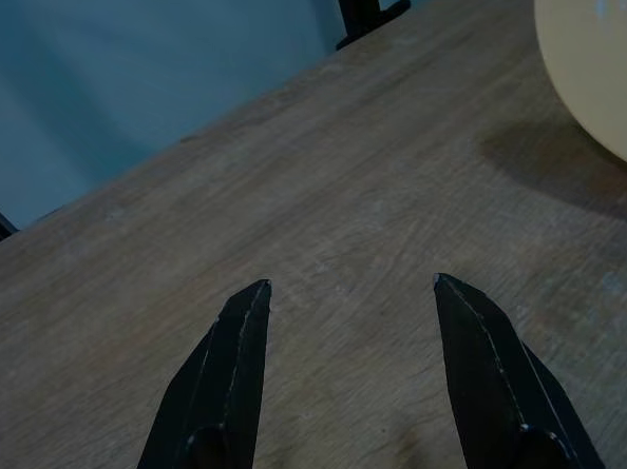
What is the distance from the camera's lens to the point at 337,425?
18.2cm

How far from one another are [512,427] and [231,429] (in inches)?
1.73

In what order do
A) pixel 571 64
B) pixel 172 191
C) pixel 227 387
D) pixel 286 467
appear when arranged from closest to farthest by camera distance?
pixel 227 387 < pixel 286 467 < pixel 571 64 < pixel 172 191

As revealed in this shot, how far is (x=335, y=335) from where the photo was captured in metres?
0.219

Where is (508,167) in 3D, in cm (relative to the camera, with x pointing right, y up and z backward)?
(12.6, 4.4, -27.8)

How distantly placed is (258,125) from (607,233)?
325 mm

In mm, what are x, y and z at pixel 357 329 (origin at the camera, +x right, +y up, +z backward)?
(22, -48, -218)

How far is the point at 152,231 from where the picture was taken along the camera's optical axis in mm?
350

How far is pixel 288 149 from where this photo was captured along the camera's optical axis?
0.388 meters

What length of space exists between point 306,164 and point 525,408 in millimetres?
309

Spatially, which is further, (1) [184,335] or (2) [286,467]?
(1) [184,335]

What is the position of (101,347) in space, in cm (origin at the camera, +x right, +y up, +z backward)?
(-12.9, -6.9, -26.2)

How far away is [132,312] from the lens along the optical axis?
0.279m

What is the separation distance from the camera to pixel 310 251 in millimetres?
278

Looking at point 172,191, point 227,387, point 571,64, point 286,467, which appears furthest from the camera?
point 172,191

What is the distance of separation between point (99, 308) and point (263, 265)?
11.6cm

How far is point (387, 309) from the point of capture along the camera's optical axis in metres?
0.222

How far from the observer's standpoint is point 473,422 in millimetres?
80

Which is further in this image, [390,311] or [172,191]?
[172,191]

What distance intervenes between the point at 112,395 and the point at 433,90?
13.81 inches

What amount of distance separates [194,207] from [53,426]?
0.188 metres

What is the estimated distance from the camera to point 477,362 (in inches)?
3.17

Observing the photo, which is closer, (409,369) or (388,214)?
(409,369)
